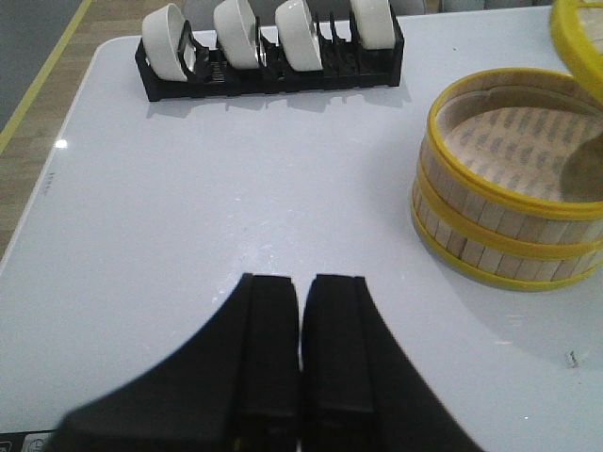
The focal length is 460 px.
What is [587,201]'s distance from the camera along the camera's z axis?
1.417 feet

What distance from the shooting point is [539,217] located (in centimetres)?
39.9

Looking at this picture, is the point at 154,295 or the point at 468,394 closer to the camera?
the point at 468,394

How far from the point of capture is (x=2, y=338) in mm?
471

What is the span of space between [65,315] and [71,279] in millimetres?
46

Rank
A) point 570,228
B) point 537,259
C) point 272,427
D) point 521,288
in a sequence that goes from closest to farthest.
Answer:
point 272,427, point 570,228, point 537,259, point 521,288

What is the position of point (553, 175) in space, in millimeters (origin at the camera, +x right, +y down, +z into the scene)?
(250, -29, 463)

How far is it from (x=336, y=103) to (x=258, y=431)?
677 millimetres

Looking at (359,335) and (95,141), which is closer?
(359,335)

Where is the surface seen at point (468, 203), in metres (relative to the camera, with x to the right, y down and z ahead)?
(0.157, -0.001, 0.438)

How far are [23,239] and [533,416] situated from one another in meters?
0.573

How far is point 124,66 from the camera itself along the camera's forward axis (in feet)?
2.675

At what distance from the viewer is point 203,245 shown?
0.541 meters

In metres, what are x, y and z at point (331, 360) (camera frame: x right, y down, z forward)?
(0.005, 0.028, 0.084)

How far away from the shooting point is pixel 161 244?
1.789 feet

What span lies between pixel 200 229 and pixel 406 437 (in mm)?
512

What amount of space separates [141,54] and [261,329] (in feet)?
2.283

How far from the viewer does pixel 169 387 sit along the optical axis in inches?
2.75

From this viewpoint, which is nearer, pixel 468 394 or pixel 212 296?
pixel 468 394

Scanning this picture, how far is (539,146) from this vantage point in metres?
0.494

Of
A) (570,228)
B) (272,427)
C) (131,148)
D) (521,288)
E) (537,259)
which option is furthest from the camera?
(131,148)

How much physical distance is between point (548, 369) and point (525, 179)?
0.180 metres

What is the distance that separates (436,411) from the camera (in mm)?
72
